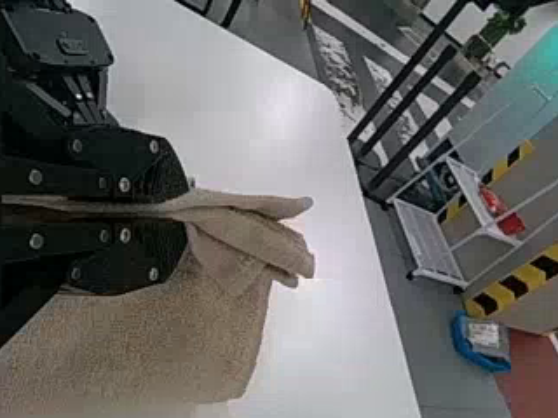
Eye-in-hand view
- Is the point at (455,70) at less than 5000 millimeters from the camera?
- no
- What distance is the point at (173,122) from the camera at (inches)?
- 19.2 inches
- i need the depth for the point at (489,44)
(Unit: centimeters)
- 831.3 centimeters
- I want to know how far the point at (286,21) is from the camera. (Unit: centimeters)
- 365.9 centimeters
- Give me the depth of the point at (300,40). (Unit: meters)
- 3.547 meters
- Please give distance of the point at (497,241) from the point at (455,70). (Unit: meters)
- 6.170 meters
